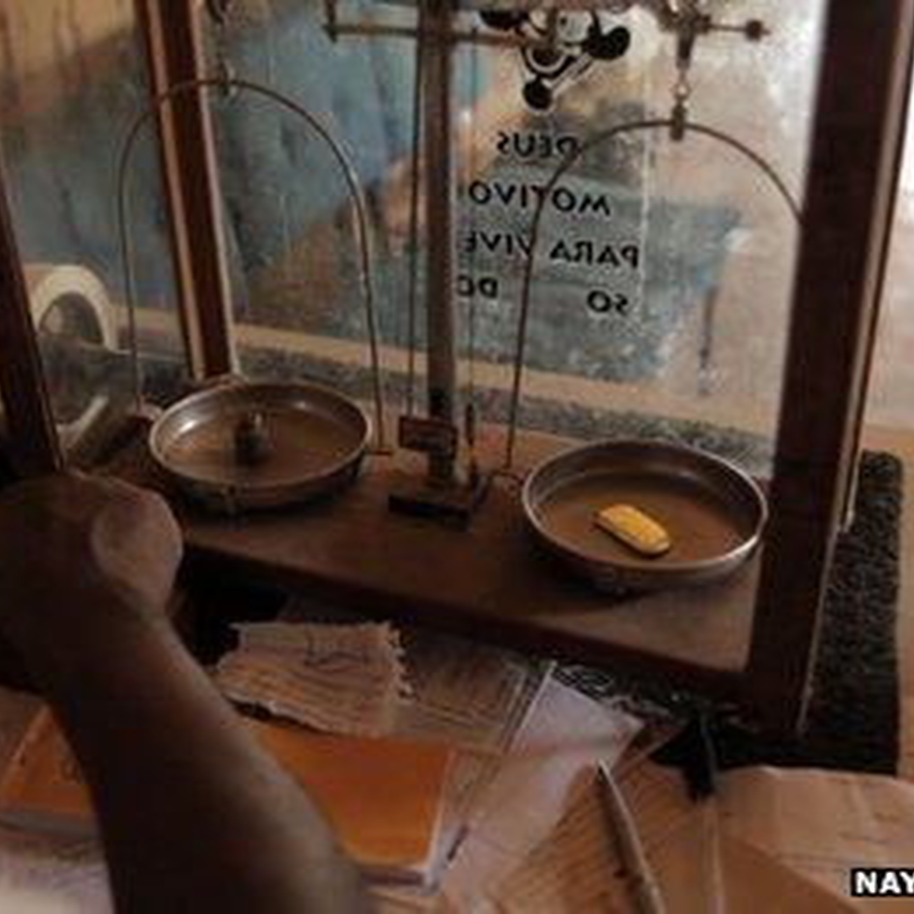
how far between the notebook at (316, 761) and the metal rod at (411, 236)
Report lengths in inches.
about 10.6 inches
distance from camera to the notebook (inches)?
about 33.0 inches
